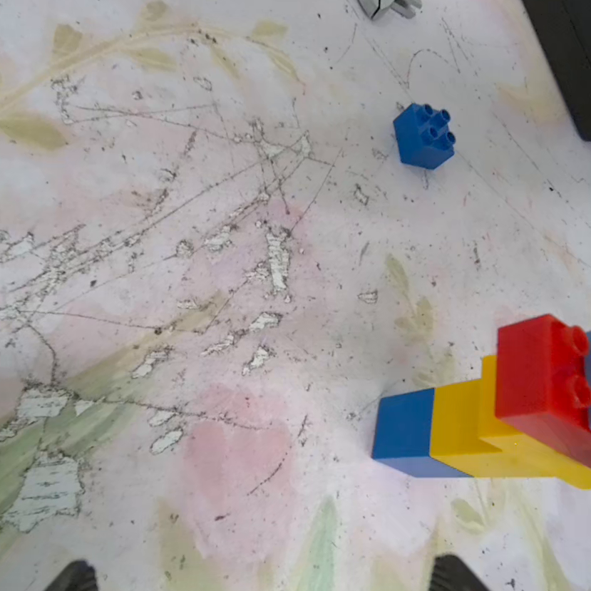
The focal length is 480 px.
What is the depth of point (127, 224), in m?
0.223
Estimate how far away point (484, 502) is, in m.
0.279
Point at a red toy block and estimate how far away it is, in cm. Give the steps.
Position in the image: (542, 399)
Edge pixels: (518, 323), (578, 461)
Span in pixels = sqrt((578 - 518)^2 + (461 - 323)^2) = 150 px
Actual span: about 4.9 cm
Distance = focal length * actual span / span in pixels = 480 * 4.9 / 150 = 15.7 cm
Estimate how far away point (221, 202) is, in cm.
25.0
